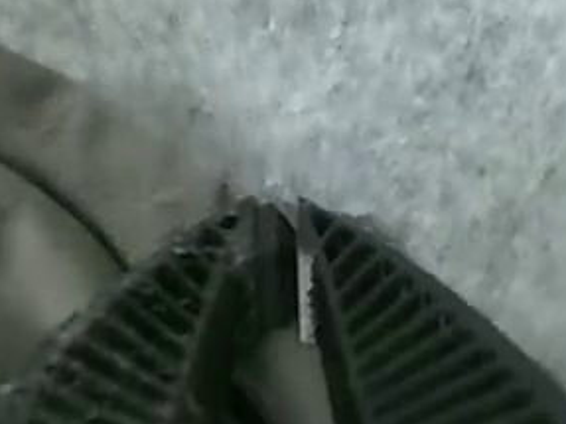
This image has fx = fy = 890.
Looking at this photo, what's the depth of the surface at (389, 150)? Report lengths in mm. Leave out the unit.
134

Tell me the distance from the viewpoint to the surface at (137, 383). Report lengths in mm. Leave out the unit.
104

How far does the camera sit from the surface at (391, 237)? Report lengths in mm. Leave out the unit.
140

So how far away from us is the surface at (346, 26) in this picture? Report lengths in mm. Leave out the unit.
128

Could you estimate how far the surface at (176, 257) is from the camera? Report lengths in mm. Leave out the unit.
124

Depth of the surface at (503, 282) from the viewer? Report lengths in mm. Leave out the unit.
140

Now find how far the surface at (346, 26) is from the surface at (247, 196). Report lengths in mm. Leave out the unit.
29

How far away does the surface at (247, 196) sit from the point where this was shot? Report lengths in mm. Leave out the unit.
135

